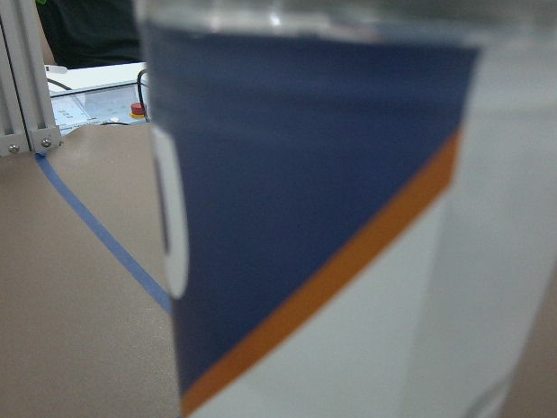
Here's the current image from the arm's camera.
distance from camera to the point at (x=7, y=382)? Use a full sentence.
The camera's distance to the point at (x=7, y=382) comes out to 9.3 inches.
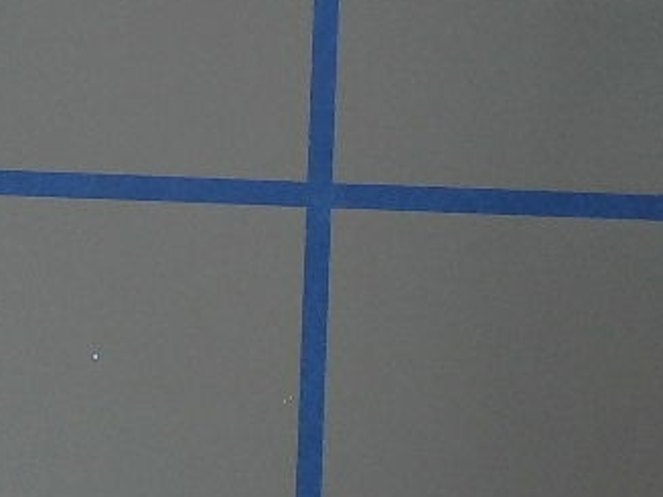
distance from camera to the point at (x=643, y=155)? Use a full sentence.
The camera's distance to the point at (x=643, y=155) comes out to 15.2 inches.
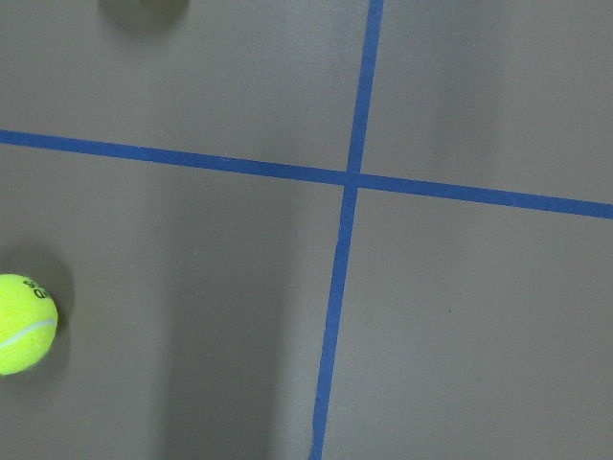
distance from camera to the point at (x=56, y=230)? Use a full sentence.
The camera's distance to the point at (x=56, y=230) comes out to 13.1 inches.
